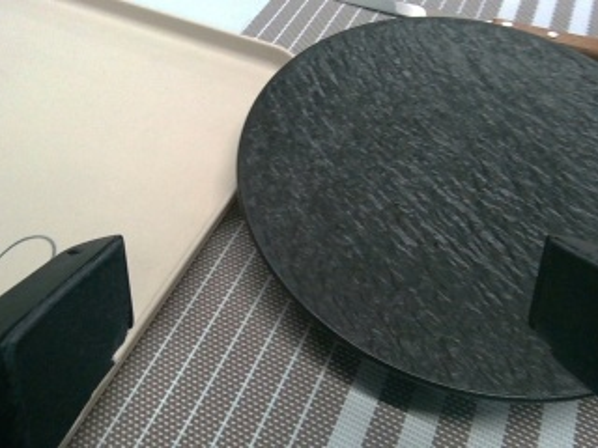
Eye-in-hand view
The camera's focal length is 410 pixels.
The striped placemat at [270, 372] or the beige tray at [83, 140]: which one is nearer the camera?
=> The striped placemat.
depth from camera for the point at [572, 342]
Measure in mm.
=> ~82 millimeters.
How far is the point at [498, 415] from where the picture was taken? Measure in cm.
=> ~15.6 centimeters.
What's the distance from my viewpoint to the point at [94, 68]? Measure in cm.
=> ~25.6 centimeters.
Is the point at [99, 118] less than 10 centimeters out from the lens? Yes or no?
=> No.
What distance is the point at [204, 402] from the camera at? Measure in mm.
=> ~158 millimeters.
